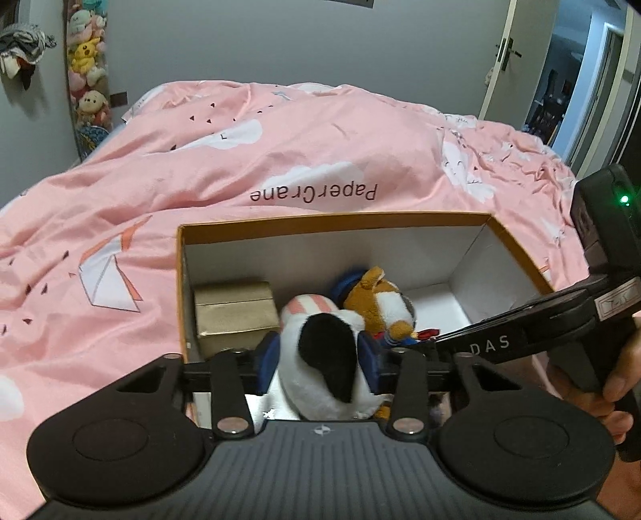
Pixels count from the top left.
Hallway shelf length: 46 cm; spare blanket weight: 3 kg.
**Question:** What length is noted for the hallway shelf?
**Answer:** 46 cm

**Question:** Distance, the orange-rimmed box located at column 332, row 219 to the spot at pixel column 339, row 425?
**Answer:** 16.7 centimetres

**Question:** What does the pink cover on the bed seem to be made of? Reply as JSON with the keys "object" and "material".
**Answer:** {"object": "pink cover", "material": "fabric"}

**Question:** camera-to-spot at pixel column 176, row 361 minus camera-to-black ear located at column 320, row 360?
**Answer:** -7.8 centimetres

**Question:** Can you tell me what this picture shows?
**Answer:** A black gripper with blue-tipped fingers is held over an open box of plush toys and a small gold box, with a bed covered by a pink patterned duvet behind it.

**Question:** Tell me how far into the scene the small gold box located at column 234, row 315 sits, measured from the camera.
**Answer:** 20.0 centimetres

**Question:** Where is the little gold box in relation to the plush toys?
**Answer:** The little gold box is next to the plush toys, inside the larger open box.

